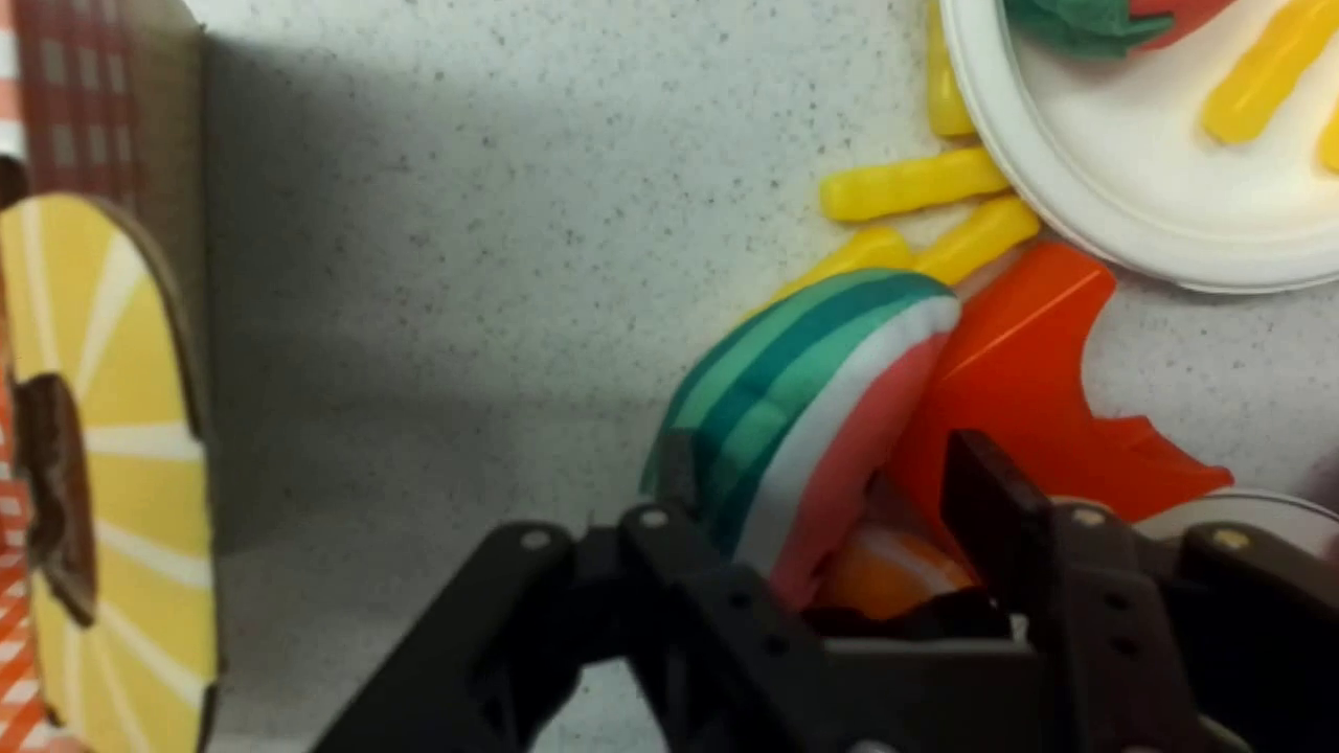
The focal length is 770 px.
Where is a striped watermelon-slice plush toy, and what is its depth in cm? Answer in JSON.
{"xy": [804, 386], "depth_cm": 15.4}
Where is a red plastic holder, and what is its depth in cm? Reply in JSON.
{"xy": [1025, 386], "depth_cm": 17.4}
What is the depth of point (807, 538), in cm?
16.5
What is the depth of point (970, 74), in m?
0.18
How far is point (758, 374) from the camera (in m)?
0.16
